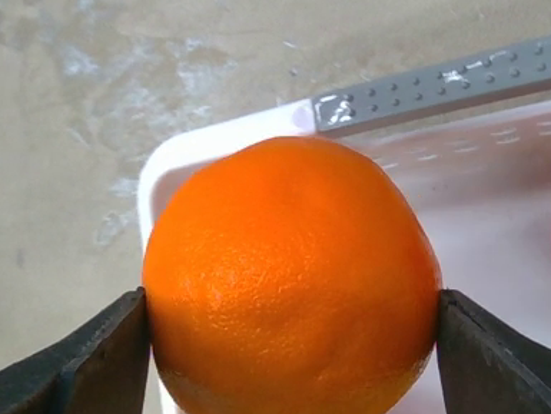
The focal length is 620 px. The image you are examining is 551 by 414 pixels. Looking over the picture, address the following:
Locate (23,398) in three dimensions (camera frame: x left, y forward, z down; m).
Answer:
(0.035, 0.087, 0.027)

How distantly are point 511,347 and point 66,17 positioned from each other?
0.299m

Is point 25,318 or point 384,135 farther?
point 25,318

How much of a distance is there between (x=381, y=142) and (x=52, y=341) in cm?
21.6

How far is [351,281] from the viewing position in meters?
0.127

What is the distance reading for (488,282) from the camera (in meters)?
0.233

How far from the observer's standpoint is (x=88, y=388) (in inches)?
4.10

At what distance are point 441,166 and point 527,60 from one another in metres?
0.085

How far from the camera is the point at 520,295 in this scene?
22.8 centimetres

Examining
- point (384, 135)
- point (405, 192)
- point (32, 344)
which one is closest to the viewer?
point (384, 135)

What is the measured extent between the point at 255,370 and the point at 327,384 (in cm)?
1.5

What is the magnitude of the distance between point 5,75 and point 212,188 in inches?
10.22

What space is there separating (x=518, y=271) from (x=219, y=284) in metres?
0.143

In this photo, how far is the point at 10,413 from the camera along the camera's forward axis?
81mm

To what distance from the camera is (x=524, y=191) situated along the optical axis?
0.749 ft

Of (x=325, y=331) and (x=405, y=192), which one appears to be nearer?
(x=325, y=331)

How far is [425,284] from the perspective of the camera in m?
0.138

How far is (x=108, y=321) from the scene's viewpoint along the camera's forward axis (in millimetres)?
129

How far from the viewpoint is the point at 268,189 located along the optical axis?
13.6 cm

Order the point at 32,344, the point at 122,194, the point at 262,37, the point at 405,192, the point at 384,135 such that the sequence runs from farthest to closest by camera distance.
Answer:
the point at 32,344
the point at 122,194
the point at 262,37
the point at 405,192
the point at 384,135

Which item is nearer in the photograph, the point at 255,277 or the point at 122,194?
the point at 255,277

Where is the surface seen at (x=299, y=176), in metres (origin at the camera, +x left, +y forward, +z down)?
(-0.006, 0.138, -0.007)

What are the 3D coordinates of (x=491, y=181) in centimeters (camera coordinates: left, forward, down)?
(-8.3, 23.4, -1.0)
